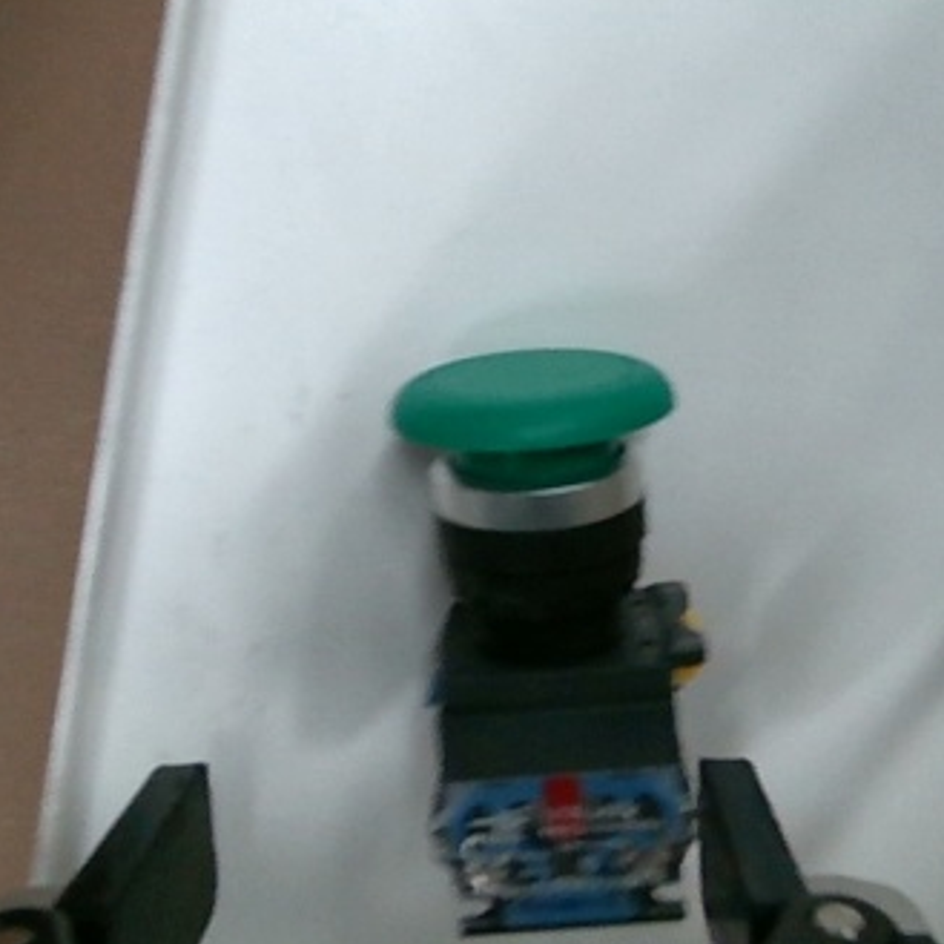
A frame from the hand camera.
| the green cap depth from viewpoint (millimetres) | 168 |
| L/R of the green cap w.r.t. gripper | right |
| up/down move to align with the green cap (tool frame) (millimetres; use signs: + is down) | -55 |
